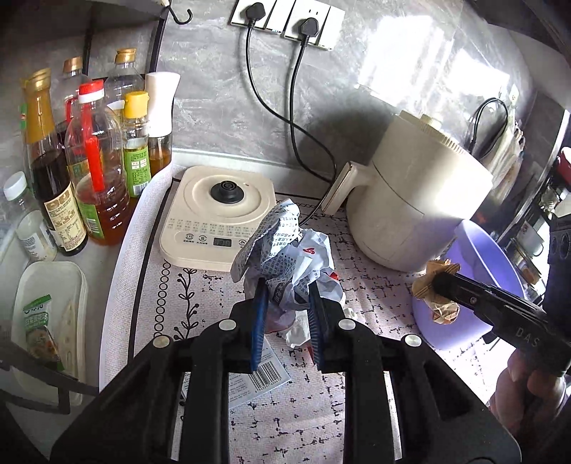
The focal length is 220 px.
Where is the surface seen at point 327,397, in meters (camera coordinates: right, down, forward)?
(0.049, 0.192, 0.193)

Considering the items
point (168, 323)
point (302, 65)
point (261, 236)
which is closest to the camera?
point (261, 236)

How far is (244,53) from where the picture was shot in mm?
273

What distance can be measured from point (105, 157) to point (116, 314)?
17.6 centimetres

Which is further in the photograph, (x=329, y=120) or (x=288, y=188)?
(x=288, y=188)

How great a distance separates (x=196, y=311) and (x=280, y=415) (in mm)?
152

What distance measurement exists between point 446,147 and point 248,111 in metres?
0.33

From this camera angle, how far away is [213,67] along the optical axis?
28.2cm

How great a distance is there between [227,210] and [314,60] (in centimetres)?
30.0

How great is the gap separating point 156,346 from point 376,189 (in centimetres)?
36.6

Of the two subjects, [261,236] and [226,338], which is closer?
[226,338]

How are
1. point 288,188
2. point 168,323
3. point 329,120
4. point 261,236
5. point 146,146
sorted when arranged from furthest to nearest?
point 288,188 > point 329,120 > point 146,146 > point 168,323 > point 261,236

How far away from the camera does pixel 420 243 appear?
0.32 m

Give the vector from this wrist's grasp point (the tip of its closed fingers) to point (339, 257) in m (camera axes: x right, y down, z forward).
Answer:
(0.094, 0.014, 0.237)

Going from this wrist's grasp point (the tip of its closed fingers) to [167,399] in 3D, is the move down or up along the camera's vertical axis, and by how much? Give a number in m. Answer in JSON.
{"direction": "down", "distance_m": 0.017}

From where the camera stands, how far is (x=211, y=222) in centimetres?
30.2

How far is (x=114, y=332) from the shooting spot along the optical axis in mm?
156

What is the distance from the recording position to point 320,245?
124 millimetres

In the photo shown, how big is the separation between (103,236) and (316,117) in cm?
41.2

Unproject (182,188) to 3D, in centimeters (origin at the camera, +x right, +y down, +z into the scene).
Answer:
(-17.0, -6.7, 33.4)

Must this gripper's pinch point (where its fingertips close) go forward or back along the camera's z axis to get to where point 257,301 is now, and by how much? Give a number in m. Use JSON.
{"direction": "back", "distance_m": 0.034}

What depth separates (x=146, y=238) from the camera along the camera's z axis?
0.27m

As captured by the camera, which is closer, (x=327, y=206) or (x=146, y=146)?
(x=146, y=146)

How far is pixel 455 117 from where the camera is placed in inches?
15.42

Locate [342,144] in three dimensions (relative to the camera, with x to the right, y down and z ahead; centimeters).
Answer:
(12.0, -17.8, 43.1)

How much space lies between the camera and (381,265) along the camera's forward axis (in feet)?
1.27

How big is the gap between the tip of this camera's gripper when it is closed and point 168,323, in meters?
0.17
